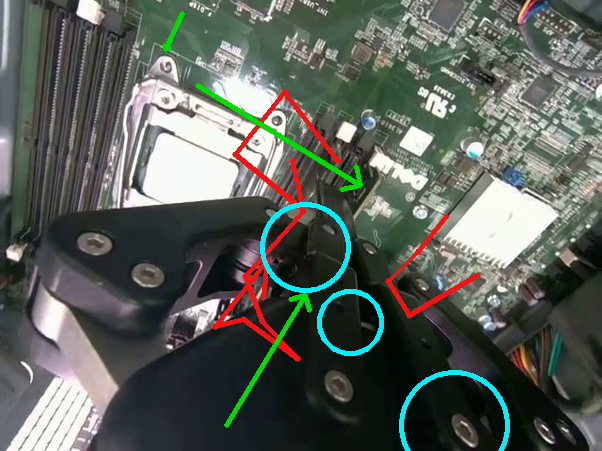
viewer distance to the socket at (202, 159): 18.7 centimeters
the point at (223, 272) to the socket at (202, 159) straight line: 9.4 centimeters
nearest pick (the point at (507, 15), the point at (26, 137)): The point at (507, 15)
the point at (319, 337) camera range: 7.4 centimeters
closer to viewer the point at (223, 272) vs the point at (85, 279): The point at (85, 279)
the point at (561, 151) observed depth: 18.5 centimeters
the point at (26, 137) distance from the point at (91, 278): 16.9 centimeters
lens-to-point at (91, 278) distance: 6.7 centimeters
